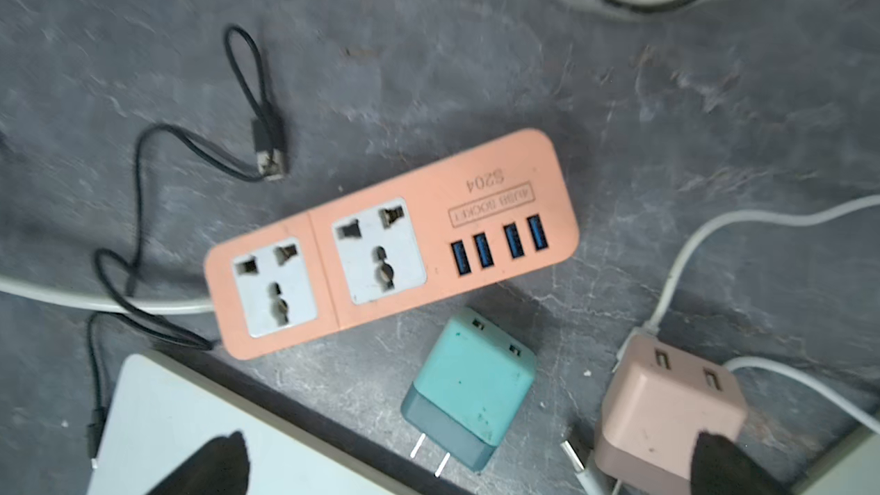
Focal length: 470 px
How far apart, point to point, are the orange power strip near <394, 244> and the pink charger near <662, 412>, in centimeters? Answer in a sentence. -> The Euclidean distance from the orange power strip near <394, 244> to the pink charger near <662, 412> measures 11.5 centimeters.
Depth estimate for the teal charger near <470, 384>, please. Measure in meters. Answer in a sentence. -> The teal charger near <470, 384> appears at a camera distance of 0.186 meters.
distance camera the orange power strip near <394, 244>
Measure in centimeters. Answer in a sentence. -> Seen from the camera, the orange power strip near <394, 244> lies at a depth of 18.8 centimeters.
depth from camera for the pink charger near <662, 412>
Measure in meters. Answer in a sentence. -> From where the picture was taken, the pink charger near <662, 412> is about 0.167 meters away.
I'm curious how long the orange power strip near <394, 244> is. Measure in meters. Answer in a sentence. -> In the real world, the longest dimension of the orange power strip near <394, 244> is about 0.157 meters.
